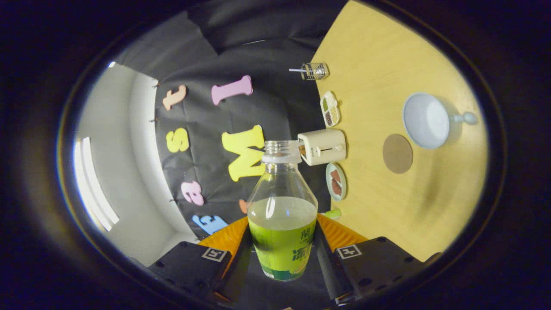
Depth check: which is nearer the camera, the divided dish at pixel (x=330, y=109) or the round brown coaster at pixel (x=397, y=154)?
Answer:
The round brown coaster.
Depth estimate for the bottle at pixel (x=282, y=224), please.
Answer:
93 mm.
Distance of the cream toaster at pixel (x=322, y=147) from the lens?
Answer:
510 mm.
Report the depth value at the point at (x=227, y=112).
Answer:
782 mm.
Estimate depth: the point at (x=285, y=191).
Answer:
103 mm.
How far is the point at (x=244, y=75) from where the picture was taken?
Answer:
694 mm.
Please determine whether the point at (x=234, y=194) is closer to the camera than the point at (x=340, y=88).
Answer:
No.
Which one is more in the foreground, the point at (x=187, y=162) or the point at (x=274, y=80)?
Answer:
The point at (x=274, y=80).
